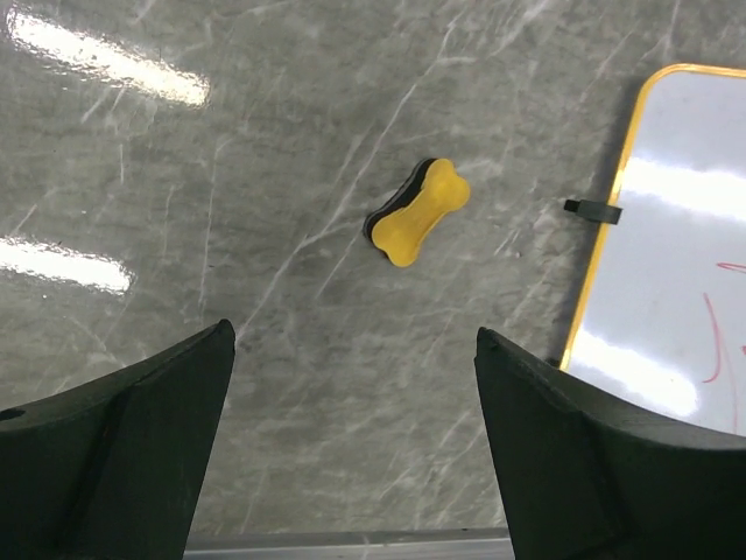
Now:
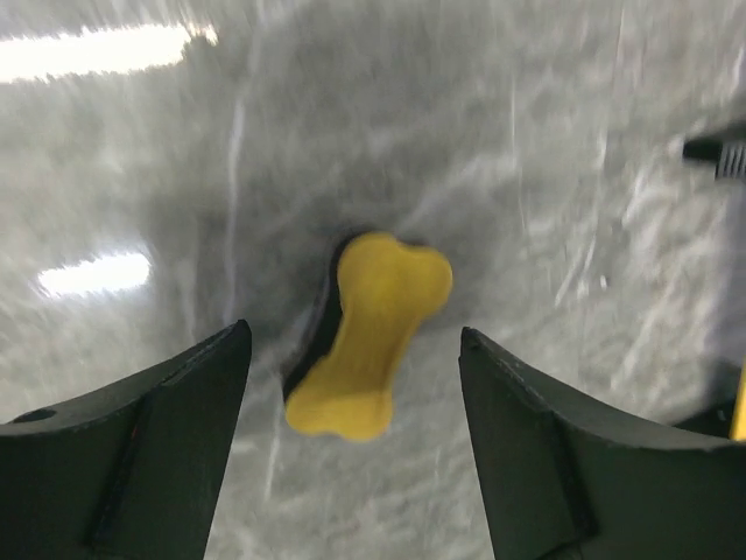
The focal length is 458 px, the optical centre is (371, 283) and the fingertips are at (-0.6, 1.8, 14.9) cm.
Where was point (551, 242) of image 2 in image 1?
[503, 218]
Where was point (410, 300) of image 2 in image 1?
[449, 199]
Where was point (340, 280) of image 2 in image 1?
[427, 172]
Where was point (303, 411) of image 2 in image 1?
[381, 230]
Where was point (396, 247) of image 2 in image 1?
[453, 171]
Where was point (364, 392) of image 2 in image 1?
[411, 235]
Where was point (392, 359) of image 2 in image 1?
[429, 225]
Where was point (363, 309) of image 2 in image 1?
[430, 192]
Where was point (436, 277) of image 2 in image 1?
[463, 192]
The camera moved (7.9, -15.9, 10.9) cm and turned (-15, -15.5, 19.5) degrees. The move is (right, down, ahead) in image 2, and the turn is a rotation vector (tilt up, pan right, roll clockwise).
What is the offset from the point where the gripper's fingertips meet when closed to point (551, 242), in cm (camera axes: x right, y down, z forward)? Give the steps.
Match in image 1: (503, 218)
Lens distortion: small
Corrected for the turn = (503, 218) rotated by (15, 15.5, -19.5) degrees = (611, -3)
Shift in y = -3 − 242 = -245 px
Pixels from centre = -3 − 283 = -286 px
Depth = (focal length × move down − pixels from centre × move ahead) / shift = (458 × (-15.9) − (-286) × 10.9) / (-245) = (-7282.2 − (-3117.4)) / (-245) = -4164.8 / (-245) = 17.0 cm
Right of the camera = (x − centre x) × depth / focal length = (551 − 371) × 17.0 / 458 = 6.7 cm
Down from the camera = (y − centre y) × depth / focal length = (242 − 283) × 17.0 / 458 = -1.5 cm
Offset = (right, down, depth) − fingertips = (6.7, -1.5, 17.0) − (-0.6, 1.8, 14.9) = (7.3, -3.3, 2.1) cm
Between the fingers? no
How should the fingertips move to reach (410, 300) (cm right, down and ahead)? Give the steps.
Match in image 1: (449, 199)
Lens distortion: small
Corrected for the turn = (449, 199) rotated by (15, 15.5, -19.5) degrees = (536, 4)
Shift in y = 4 − 300 = -296 px
Pixels from centre = 4 − 283 = -279 px
Depth = (focal length × move down − pixels from centre × move ahead) / shift = (458 × (-15.9) − (-279) × 10.9) / (-296) = (-7282.2 − (-3041.1)) / (-296) = -4241.1 / (-296) = 14.3 cm
Right of the camera = (x − centre x) × depth / focal length = (410 − 371) × 14.3 / 458 = 1.2 cm
Down from the camera = (y − centre y) × depth / focal length = (300 − 283) × 14.3 / 458 = 0.5 cm
Offset = (right, down, depth) − fingertips = (1.2, 0.5, 14.3) − (-0.6, 1.8, 14.9) = (1.8, -1.3, -0.6) cm
Between the fingers? maybe
